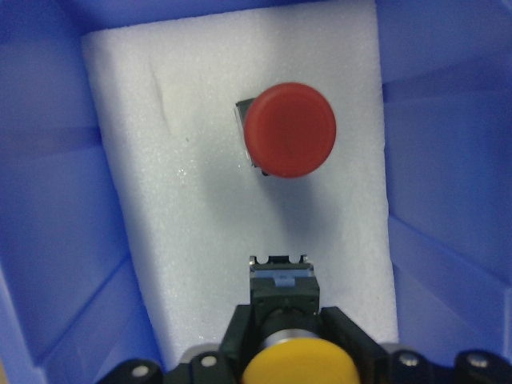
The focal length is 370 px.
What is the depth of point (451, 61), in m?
0.155
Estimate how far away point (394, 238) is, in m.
0.237
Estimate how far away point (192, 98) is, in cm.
22.1
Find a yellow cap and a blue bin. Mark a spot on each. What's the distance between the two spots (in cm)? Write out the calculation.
Yellow cap: pixel (298, 360), depth ≈ 11.5 cm
Blue bin: pixel (74, 315), depth ≈ 16.8 cm
Gap in the image plane ≈ 9.6 cm
Depth gap = 16.8 - 11.5 = 5.3 cm
Distance = sqrt(gap in the image plane^2 + depth gap^2) = sqrt(9.6^2 + 5.3^2) = 11.0 cm
